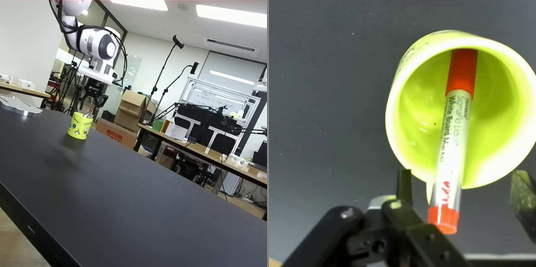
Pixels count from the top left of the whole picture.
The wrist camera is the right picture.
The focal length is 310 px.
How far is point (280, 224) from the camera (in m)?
0.32
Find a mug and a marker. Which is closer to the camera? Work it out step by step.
Mug: at (495, 113), depth ≈ 22.1 cm
Marker: at (453, 142), depth ≈ 18.3 cm
Depths: 18.3 < 22.1
Closer to the camera: marker
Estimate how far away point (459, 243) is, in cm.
32.9
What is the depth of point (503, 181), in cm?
29.5
